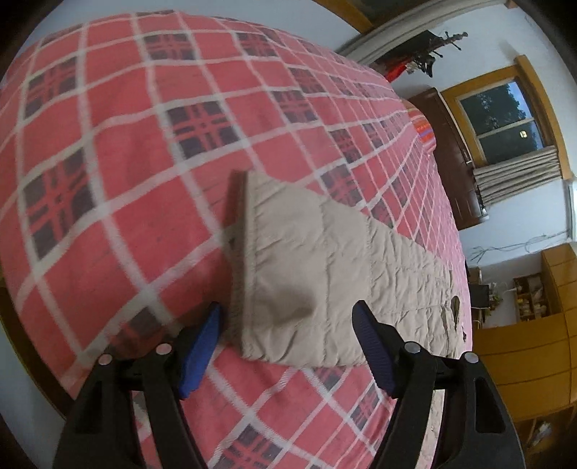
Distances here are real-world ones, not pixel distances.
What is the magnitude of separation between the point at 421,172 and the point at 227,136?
480 mm

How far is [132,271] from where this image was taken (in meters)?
0.078

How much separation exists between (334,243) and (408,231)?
0.597ft

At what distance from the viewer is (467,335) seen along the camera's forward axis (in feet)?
2.074

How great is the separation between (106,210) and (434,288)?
37.3 centimetres

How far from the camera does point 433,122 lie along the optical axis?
1924 millimetres

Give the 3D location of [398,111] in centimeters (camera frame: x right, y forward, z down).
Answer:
(30.8, 48.4, -37.5)

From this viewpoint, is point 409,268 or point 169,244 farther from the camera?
point 409,268

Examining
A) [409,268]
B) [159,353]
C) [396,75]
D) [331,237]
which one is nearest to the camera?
[159,353]

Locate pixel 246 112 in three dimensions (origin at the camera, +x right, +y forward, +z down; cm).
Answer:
(-3.0, 13.5, -9.4)

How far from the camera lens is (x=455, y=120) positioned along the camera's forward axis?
1.783m

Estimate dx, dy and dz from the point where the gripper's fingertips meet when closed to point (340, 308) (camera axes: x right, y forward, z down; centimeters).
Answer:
(3.5, 1.3, 0.8)

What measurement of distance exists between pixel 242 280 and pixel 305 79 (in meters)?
0.225

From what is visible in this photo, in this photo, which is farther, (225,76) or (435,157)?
(435,157)

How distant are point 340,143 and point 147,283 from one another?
206 mm

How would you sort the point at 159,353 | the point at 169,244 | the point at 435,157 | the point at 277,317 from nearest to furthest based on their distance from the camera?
the point at 159,353
the point at 169,244
the point at 277,317
the point at 435,157

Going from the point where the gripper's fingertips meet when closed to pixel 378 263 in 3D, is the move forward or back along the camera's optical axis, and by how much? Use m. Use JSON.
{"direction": "forward", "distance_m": 0.053}

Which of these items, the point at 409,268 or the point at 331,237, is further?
the point at 409,268

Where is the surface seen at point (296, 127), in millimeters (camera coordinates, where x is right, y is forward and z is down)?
(7, 165, -97)

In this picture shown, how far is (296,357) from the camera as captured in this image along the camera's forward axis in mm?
115

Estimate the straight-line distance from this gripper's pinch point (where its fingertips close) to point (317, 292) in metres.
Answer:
0.020

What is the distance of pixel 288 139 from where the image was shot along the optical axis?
0.511 ft

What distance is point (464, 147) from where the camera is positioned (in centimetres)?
182.3

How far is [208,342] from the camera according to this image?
0.084 m

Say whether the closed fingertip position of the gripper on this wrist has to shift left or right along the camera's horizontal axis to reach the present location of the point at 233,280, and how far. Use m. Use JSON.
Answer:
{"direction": "left", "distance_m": 0.027}

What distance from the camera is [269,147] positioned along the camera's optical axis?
5.58 inches

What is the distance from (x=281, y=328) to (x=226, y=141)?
4.48 inches
